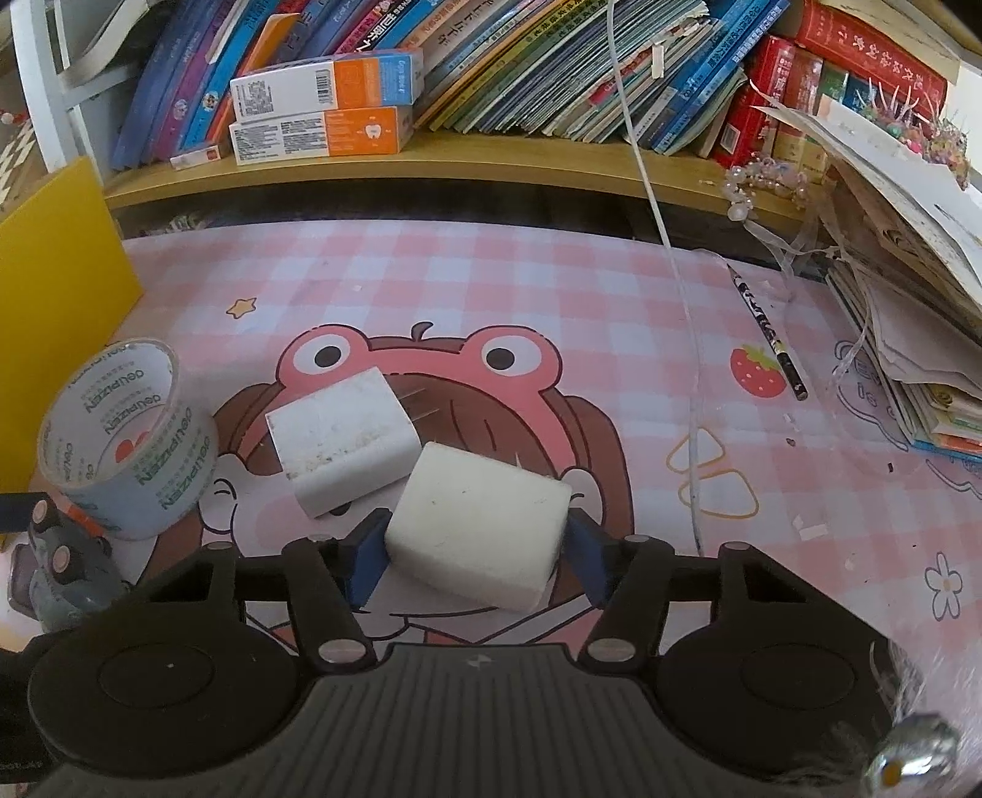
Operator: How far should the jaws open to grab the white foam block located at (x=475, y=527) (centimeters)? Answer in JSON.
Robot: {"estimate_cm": 5.2}
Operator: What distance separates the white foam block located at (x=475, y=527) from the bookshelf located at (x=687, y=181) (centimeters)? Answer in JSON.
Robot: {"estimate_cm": 31.3}
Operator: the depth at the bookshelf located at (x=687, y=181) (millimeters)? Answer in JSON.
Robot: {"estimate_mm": 297}
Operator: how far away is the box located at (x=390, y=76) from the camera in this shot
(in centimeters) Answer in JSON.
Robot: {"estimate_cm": 25.3}
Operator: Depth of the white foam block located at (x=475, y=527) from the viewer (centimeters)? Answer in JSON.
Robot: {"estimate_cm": 13.8}
